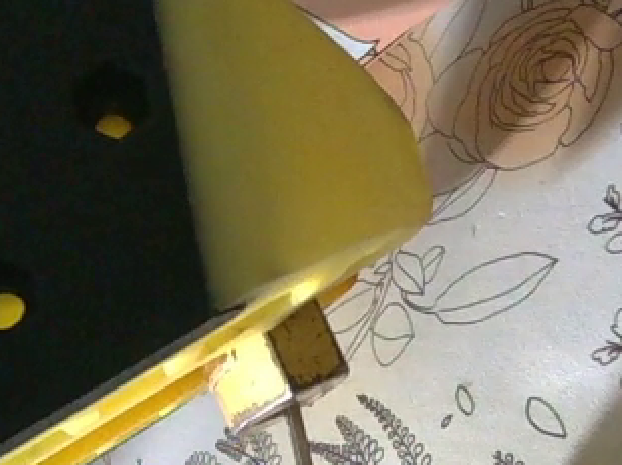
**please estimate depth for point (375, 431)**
4.5 in

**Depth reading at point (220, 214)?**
2.4 in

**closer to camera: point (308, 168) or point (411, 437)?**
point (308, 168)

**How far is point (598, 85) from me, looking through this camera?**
4.1 in

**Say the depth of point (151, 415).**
4.3 in

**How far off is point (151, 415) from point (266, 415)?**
1.0 in

